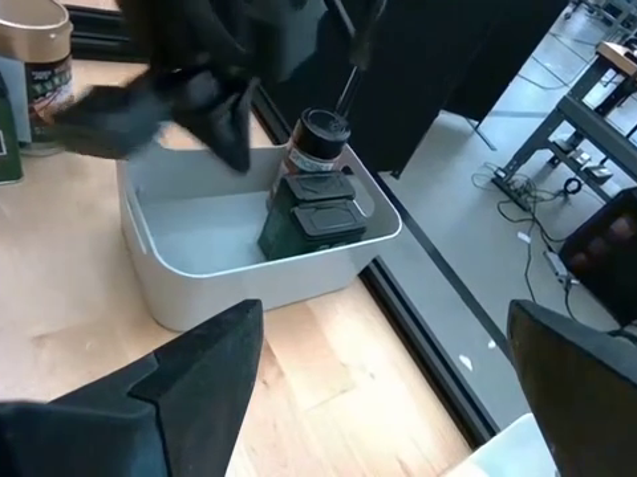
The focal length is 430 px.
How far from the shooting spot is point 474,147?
2643 millimetres

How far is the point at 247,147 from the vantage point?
0.32 meters

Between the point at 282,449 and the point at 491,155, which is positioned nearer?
the point at 282,449

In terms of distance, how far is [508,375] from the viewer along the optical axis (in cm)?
149.6

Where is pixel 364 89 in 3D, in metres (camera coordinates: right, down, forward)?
(0.165, -0.531, 1.525)

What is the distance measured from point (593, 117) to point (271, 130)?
7.571 feet

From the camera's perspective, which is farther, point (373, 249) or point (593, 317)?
point (593, 317)

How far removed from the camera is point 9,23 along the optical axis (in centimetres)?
28.9

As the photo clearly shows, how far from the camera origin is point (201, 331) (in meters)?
0.08

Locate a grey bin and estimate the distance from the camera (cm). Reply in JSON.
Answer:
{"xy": [255, 232], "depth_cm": 39.3}

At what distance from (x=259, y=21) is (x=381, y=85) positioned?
142.3 centimetres

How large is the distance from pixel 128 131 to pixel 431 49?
1.51 metres

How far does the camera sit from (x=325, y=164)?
0.36 m

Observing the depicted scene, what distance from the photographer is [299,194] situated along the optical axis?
12.70 inches

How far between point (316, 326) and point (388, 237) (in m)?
0.09

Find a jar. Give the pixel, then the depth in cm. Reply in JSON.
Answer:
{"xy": [317, 139], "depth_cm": 34.1}

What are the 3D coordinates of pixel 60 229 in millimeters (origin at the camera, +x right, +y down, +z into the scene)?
(-192, -6, 330)

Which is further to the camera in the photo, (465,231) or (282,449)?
(465,231)

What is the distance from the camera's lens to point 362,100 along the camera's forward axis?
1563 millimetres
